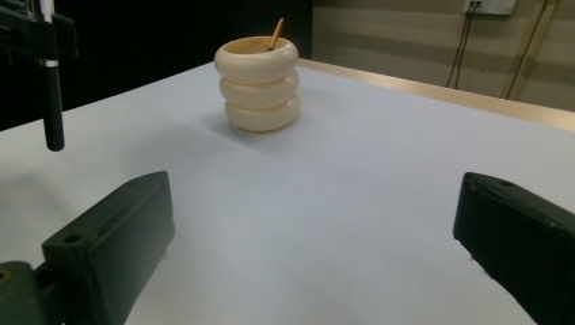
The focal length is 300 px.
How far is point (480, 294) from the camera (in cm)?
19.1
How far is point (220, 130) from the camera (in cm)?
39.2
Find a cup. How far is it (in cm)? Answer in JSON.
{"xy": [256, 71], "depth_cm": 32.7}
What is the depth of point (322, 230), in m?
0.244
